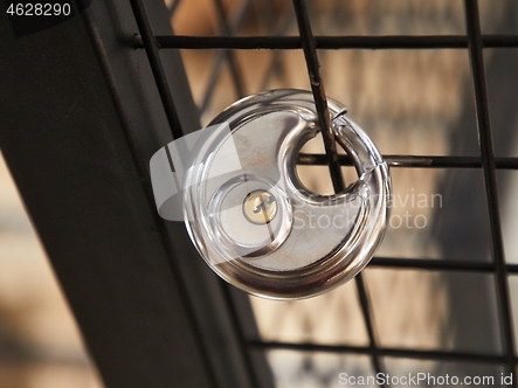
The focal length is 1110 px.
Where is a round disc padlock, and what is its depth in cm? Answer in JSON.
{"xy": [277, 202], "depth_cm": 36.7}
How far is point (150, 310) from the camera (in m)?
0.434
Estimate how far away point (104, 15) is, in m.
0.368
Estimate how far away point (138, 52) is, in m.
0.386
